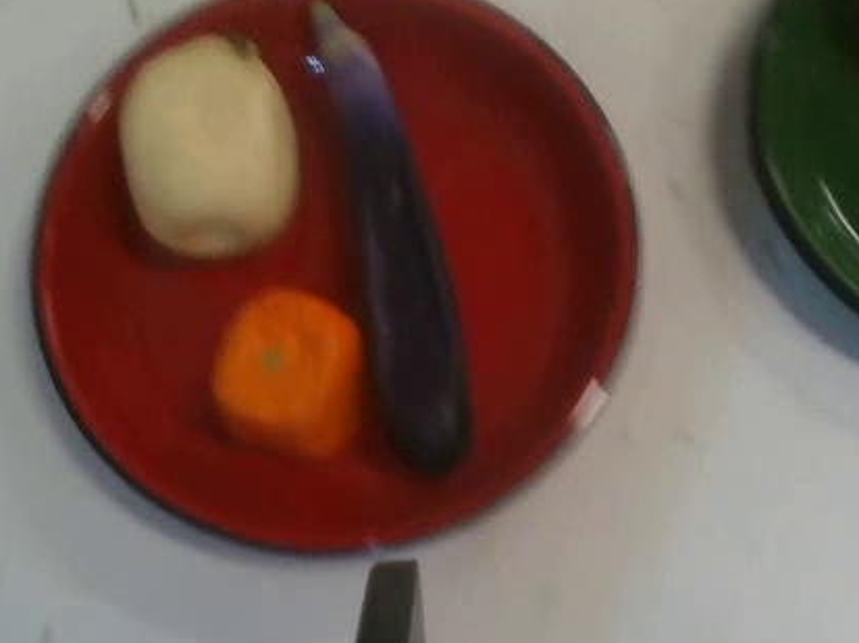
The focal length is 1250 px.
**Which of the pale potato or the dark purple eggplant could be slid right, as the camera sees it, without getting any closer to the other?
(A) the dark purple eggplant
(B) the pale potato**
A

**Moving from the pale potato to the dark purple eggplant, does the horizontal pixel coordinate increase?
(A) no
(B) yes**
B

